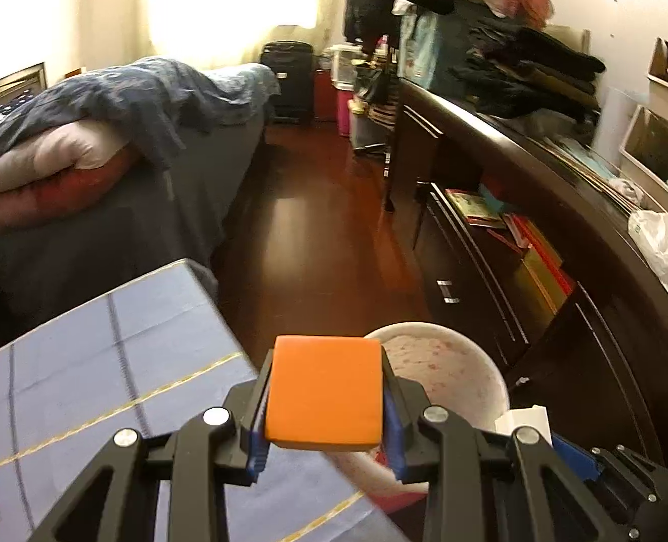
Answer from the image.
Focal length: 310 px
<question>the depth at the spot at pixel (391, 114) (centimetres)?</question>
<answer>About 155.1cm from the camera.</answer>
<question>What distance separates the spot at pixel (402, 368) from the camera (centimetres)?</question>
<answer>The camera is 46.7cm from the spot at pixel (402, 368).</answer>
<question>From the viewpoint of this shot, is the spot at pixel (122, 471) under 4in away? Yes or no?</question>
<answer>yes</answer>
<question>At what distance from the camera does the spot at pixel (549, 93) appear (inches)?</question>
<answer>Approximately 17.5in.</answer>
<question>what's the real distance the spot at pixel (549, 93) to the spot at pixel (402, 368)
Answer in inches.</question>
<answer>Just about 24.4in.</answer>
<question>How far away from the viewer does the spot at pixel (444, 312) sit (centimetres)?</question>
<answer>The camera is 84.5cm from the spot at pixel (444, 312).</answer>
